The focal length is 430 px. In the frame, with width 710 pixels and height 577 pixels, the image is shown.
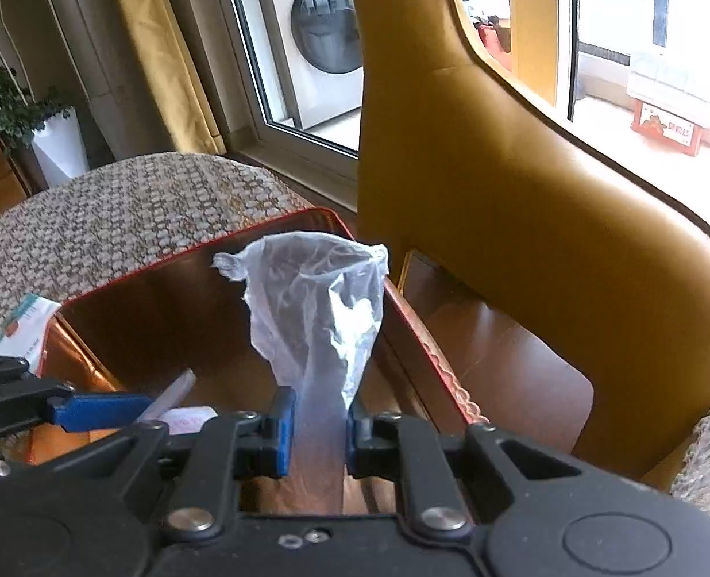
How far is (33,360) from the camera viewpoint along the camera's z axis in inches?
9.10

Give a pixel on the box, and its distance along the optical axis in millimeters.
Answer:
(167,296), 229 millimeters

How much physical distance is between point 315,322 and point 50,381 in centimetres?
11.6

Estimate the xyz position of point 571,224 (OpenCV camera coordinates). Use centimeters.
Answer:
(22.4, -6.6, 39.9)

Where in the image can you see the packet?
(174, 393)

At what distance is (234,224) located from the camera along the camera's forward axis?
345 millimetres

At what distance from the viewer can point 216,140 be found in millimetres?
1476

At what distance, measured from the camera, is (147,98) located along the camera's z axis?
136.2cm

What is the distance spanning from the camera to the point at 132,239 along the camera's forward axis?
0.36m

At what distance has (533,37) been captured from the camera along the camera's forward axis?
1.805 feet

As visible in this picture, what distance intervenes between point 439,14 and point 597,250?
338 millimetres

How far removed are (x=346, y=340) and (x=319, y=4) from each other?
1676mm

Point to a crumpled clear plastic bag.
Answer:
(321, 302)

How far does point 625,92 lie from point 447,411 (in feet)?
6.94

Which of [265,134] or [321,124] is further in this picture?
[321,124]

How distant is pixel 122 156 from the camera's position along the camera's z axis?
4.974 ft

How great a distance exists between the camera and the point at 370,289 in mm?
128

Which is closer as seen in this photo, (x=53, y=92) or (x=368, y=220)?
(x=368, y=220)

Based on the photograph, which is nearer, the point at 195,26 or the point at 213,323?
the point at 213,323

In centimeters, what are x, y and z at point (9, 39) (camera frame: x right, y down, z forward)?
(-130.4, -98.5, 102.4)
